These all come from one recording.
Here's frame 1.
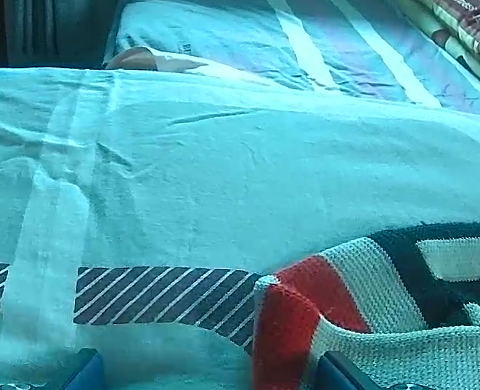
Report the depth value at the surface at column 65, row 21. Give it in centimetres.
about 144.8 cm
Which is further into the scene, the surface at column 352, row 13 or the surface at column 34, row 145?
the surface at column 352, row 13
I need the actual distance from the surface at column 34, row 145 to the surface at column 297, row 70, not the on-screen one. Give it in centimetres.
about 90.4 cm
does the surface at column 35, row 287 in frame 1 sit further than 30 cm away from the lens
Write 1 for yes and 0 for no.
0
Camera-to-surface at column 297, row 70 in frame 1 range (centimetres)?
about 106.6 cm
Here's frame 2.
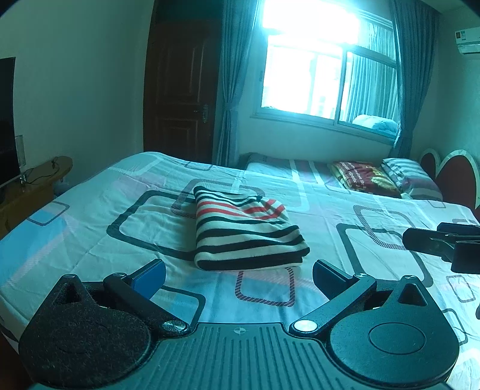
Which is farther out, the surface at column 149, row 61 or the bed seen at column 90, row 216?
the surface at column 149, row 61
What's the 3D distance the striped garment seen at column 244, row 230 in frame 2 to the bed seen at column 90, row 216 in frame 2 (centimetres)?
about 44.3 cm
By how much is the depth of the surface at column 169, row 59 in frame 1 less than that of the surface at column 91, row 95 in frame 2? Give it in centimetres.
48.0 cm
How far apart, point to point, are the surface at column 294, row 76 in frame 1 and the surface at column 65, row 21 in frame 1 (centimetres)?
about 78.3 cm
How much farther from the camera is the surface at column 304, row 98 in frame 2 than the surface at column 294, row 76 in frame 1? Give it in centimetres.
106.2 cm
